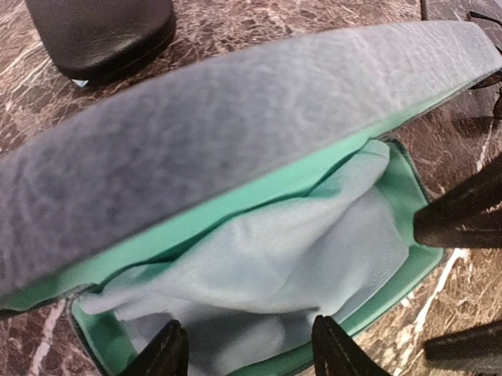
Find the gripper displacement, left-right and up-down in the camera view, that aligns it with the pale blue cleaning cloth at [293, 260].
1.6 cm right, 2.5 cm up
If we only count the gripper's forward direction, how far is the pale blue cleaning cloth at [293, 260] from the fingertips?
roughly 1.4 cm
